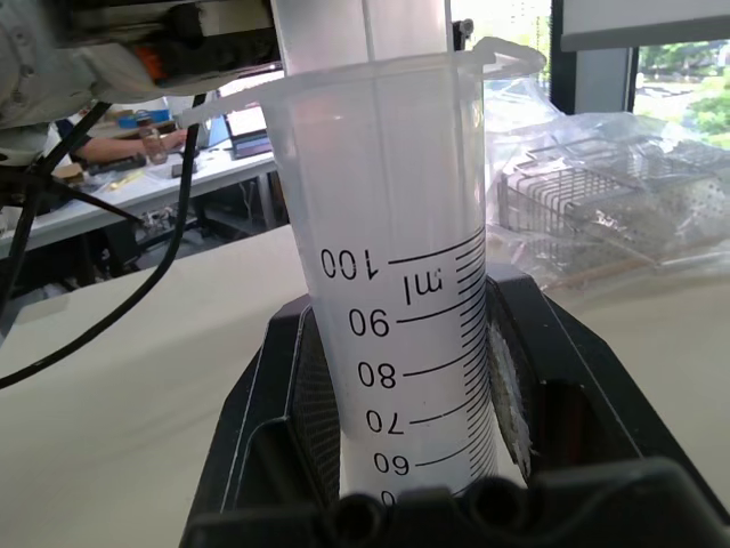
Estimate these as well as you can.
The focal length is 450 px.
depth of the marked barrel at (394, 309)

roughly 7.2 centimeters

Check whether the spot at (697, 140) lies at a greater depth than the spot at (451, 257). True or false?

true

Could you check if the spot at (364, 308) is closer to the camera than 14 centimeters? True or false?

true

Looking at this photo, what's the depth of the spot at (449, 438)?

roughly 8.3 centimeters

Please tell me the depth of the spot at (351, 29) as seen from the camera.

roughly 6.3 centimeters

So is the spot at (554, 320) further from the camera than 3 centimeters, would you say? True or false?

true

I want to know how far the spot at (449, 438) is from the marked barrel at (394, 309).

roughly 3.0 centimeters

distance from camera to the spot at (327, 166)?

roughly 6.7 centimeters

